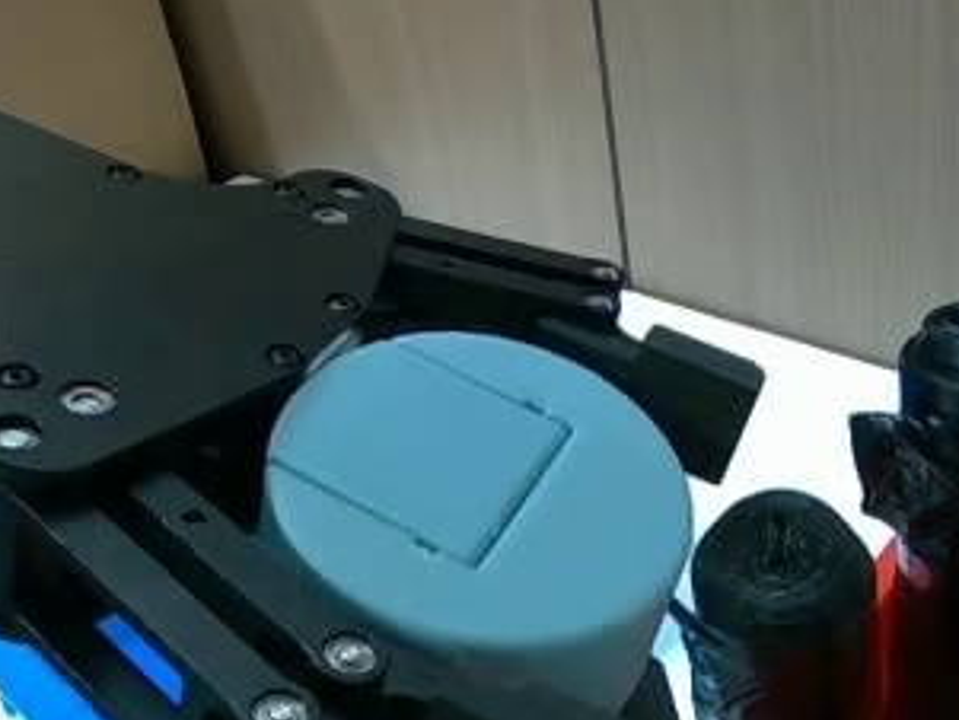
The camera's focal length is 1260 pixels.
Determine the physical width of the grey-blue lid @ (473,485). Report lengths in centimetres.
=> 4.8 cm
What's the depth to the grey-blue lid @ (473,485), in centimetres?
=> 14.1 cm
